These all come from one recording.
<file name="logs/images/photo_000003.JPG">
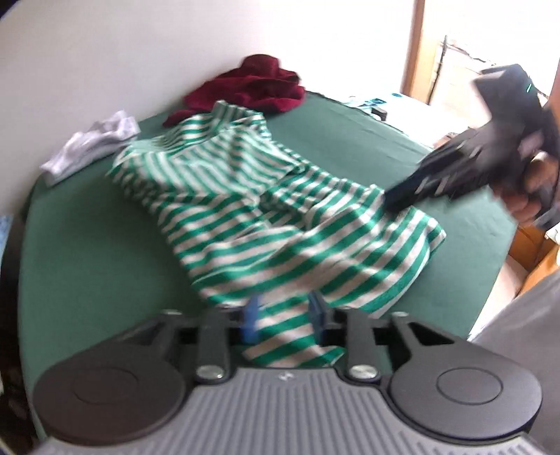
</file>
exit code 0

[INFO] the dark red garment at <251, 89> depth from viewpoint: 57.2 cm
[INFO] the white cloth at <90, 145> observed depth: 42.2 cm
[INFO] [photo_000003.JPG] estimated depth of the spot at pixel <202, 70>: 62.0 cm
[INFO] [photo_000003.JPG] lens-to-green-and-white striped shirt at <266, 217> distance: 32.1 cm
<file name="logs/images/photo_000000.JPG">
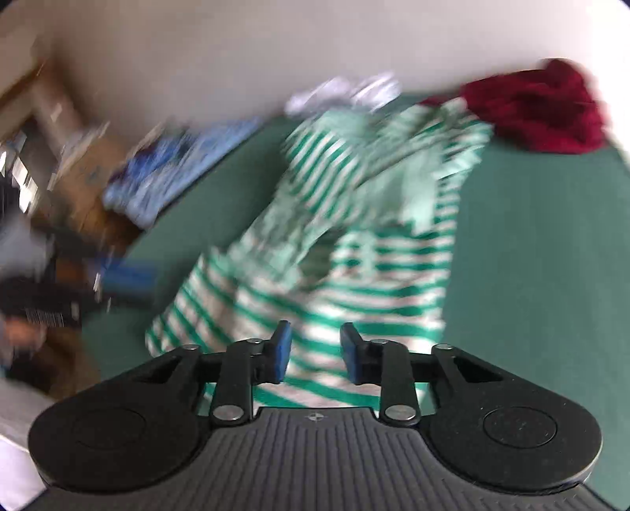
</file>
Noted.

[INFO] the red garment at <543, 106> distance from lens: 31.0 cm
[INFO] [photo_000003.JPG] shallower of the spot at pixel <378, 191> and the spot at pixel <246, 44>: the spot at pixel <378, 191>
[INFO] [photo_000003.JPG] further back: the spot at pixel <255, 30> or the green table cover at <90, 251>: the spot at pixel <255, 30>
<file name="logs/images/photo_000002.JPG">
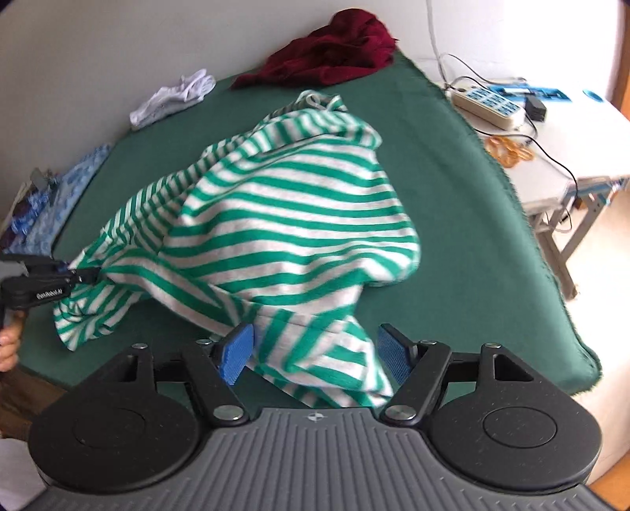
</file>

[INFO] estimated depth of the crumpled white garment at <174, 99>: 64.8 cm
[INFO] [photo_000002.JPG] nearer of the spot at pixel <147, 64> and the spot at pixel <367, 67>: the spot at pixel <367, 67>
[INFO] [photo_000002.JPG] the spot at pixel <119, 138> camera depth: 80.0 cm
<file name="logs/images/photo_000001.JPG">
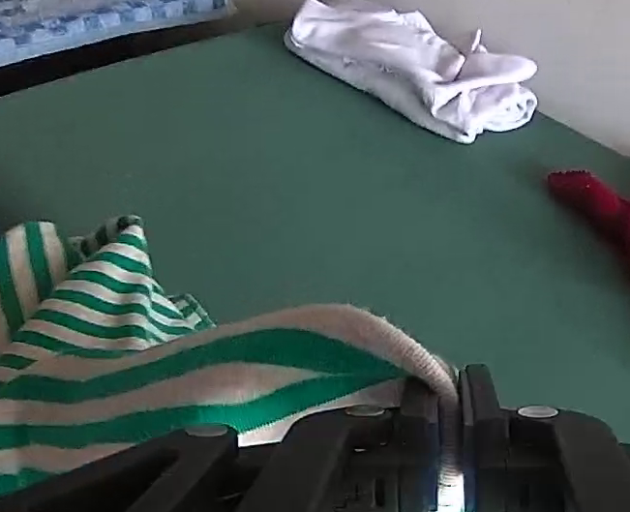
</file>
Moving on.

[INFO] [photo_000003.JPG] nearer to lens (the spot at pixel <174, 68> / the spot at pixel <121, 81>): the spot at pixel <121, 81>
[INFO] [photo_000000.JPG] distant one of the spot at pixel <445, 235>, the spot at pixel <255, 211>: the spot at pixel <255, 211>
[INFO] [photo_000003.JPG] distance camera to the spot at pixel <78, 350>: 19.0 cm
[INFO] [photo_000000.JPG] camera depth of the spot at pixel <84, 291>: 17.6 cm
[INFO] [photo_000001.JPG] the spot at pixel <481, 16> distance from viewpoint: 72.6 cm
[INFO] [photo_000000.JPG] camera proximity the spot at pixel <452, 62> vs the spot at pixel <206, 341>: the spot at pixel <206, 341>
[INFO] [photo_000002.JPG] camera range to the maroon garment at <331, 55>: 53.7 cm
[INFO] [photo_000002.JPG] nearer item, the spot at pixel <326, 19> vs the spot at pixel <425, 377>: the spot at pixel <425, 377>
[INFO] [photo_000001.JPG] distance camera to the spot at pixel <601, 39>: 64.3 cm
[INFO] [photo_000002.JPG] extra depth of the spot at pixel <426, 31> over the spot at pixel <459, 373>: 46.2 cm
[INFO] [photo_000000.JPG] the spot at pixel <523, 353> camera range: 16.9 cm
